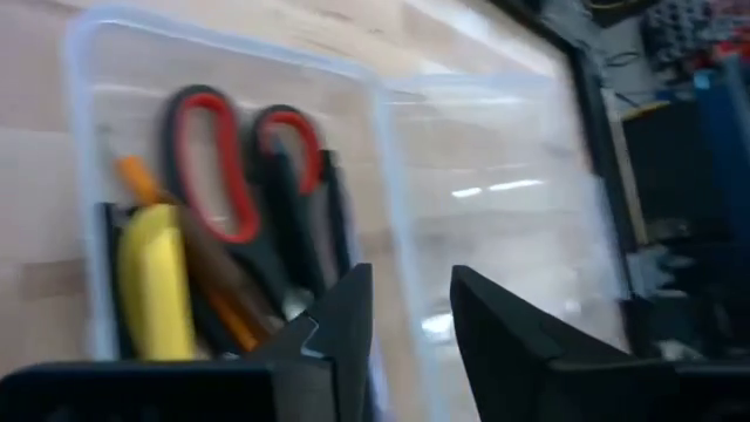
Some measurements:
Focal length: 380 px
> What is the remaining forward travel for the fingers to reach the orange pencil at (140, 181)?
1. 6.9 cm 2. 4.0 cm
2.
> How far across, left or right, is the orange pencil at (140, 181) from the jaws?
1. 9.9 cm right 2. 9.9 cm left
2.
